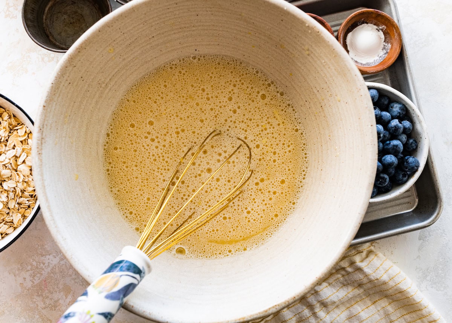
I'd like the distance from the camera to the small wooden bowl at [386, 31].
0.56 meters
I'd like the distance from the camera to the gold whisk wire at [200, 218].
0.51 meters
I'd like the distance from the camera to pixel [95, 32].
0.45 meters
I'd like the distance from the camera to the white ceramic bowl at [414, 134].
0.54 meters
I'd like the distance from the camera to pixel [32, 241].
0.57 meters
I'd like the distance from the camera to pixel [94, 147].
0.51 meters
